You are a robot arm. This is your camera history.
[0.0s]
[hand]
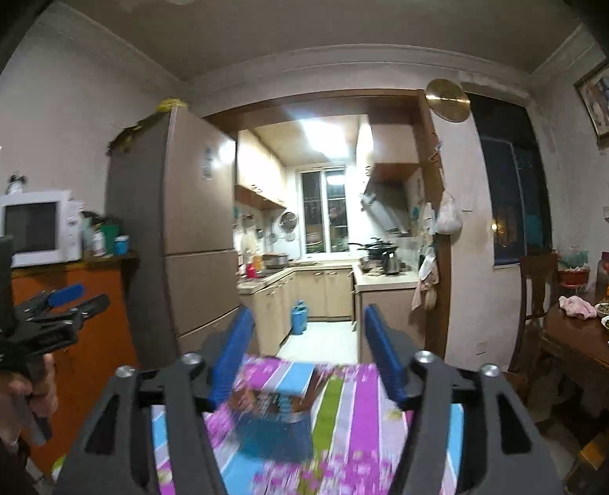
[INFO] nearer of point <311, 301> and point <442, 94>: point <442, 94>
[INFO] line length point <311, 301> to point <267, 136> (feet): 7
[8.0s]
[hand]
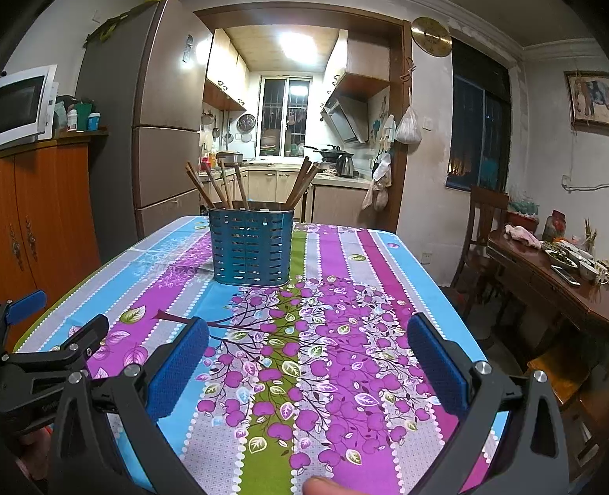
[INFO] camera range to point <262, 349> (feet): 1
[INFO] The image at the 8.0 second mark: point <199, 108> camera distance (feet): 4
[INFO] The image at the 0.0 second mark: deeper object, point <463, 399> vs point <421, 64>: point <421, 64>
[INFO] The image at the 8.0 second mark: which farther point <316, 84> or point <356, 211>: point <316, 84>
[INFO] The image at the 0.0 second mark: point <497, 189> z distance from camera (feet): 4
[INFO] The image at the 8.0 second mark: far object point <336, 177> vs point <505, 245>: point <336, 177>
